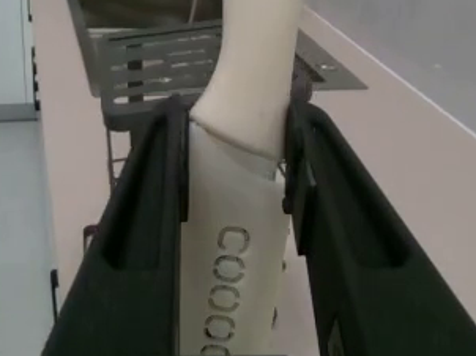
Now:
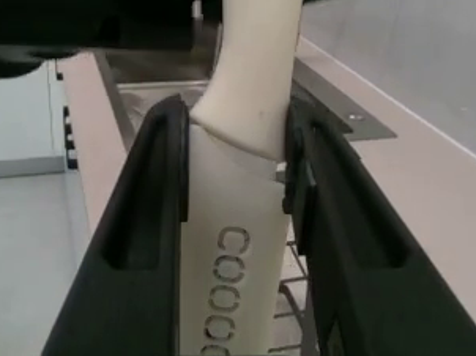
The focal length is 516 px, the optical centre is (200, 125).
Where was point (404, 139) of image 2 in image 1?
[374, 91]
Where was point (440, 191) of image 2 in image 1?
[400, 141]
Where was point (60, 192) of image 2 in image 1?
[31, 140]
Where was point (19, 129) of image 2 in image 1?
out of view
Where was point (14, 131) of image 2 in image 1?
out of view
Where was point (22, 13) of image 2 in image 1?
moved
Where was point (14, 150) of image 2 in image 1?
out of view
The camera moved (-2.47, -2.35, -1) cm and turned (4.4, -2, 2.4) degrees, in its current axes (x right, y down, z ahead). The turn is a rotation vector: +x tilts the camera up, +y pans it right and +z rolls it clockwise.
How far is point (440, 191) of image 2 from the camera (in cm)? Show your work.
In image 1: (400, 141)
Lens distortion: small
With the camera's turn undone = (400, 141) rotated by (-4.4, 2, -2.4) degrees = (423, 172)
Shift in y = 172 - 191 = -19 px
Pixels from centre = 172 - 125 = 47 px
Depth = (focal length * move down - pixels from centre * move ahead) / shift = (516 * (-2.35) - 47 * (-1)) / (-19) = (-1212.6 - (-47)) / (-19) = -1165.6 / (-19) = 61.3 cm
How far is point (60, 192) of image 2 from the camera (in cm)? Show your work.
In image 1: (31, 140)
Lens distortion: small
With the camera's turn undone = (31, 140) rotated by (-4.4, 2, -2.4) degrees = (51, 186)
Shift in x = 51 - 60 = -9 px, too small to triangulate
Depth ~ 172.9 cm
